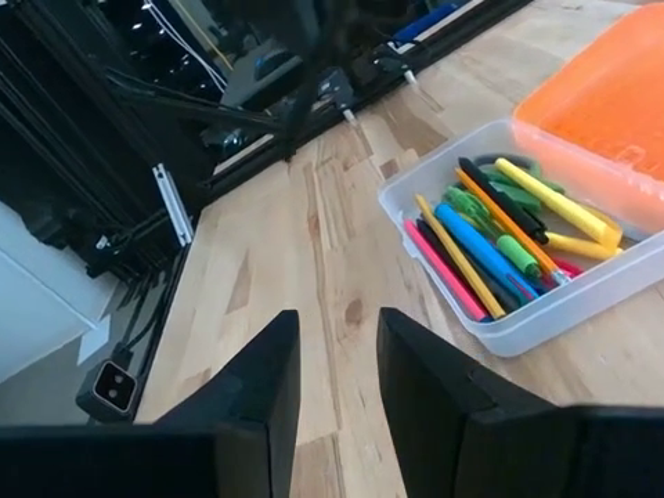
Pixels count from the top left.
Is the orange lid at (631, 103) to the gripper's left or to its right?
right
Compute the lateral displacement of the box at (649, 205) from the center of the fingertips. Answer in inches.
7.6 right
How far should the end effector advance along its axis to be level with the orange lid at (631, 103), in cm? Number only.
27.3
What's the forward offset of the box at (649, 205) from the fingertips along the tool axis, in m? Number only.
0.152
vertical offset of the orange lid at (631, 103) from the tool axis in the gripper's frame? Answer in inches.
1.6 up
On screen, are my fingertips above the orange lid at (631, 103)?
no
